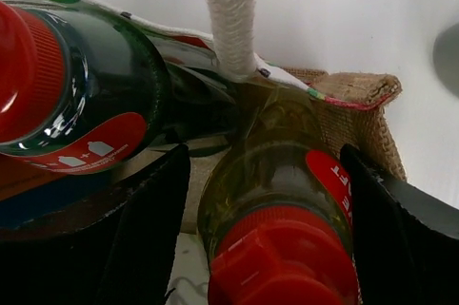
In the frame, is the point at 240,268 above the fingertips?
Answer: no
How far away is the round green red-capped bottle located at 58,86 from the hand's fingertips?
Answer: 8.4 centimetres
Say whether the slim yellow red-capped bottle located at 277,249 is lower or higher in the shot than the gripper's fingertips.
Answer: lower
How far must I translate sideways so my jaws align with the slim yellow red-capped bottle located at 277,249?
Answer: right by 0.5 centimetres
